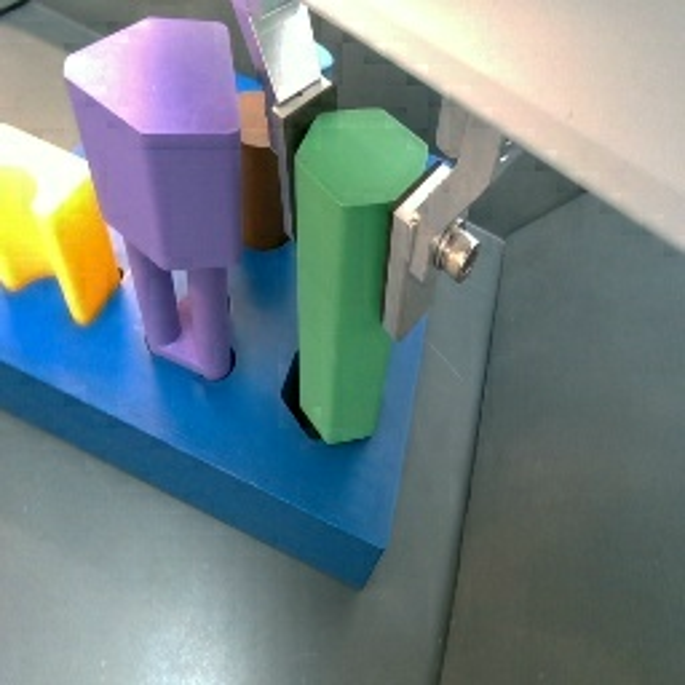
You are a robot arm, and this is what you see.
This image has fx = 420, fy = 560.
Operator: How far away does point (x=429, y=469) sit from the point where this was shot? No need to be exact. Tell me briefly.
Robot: About 10 in.
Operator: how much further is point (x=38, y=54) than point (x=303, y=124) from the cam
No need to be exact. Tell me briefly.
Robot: Close to 10 in.
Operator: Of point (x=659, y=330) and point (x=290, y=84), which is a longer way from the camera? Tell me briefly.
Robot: Point (x=659, y=330) is further away.
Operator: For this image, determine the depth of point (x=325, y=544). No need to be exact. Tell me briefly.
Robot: I'd estimate 7 in.
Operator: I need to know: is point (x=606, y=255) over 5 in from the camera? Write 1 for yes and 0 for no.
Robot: 1
